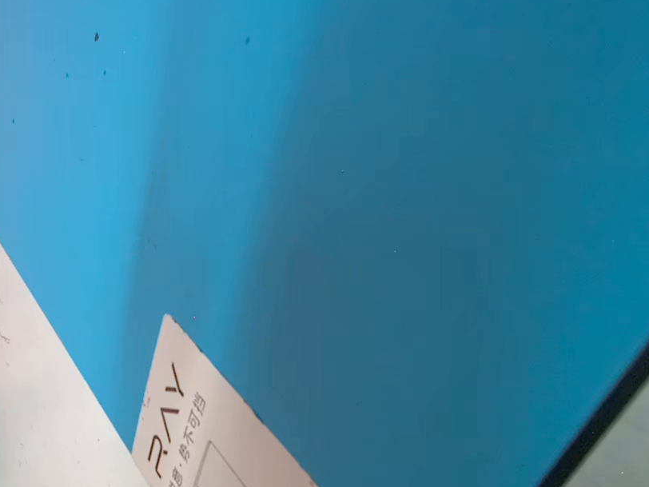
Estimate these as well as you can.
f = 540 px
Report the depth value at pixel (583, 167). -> ~8.5 cm
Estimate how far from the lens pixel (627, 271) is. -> ~8.3 cm
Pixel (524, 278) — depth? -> ~9.0 cm
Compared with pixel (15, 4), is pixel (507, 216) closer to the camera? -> Yes
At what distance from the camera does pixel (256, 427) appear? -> ~12.7 cm
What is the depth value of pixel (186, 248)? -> ~14.2 cm
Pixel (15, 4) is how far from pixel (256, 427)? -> ~20.2 cm
